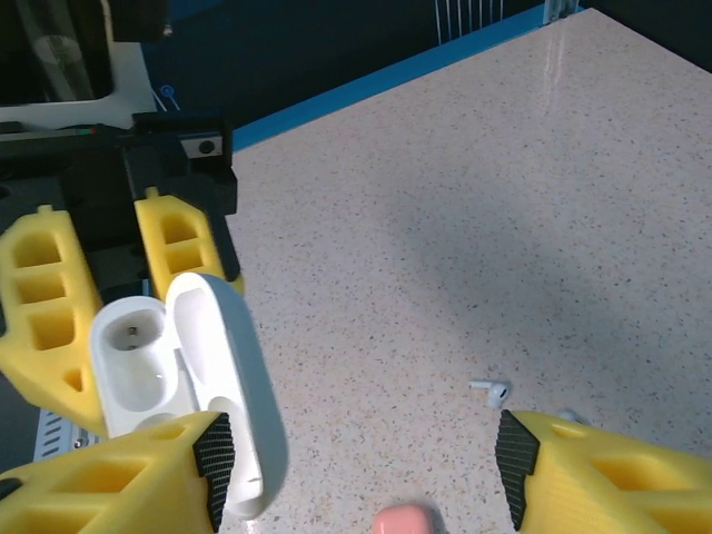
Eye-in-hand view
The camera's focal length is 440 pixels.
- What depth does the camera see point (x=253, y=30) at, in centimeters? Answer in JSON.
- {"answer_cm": 62.0}
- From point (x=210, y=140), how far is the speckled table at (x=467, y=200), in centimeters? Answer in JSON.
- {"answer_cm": 38.5}
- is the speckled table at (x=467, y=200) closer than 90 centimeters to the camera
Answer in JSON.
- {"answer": true}
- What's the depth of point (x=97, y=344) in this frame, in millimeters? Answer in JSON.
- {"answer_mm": 109}
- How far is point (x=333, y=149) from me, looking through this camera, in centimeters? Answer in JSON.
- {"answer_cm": 61.1}
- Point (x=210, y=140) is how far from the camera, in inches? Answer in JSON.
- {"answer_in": 6.5}
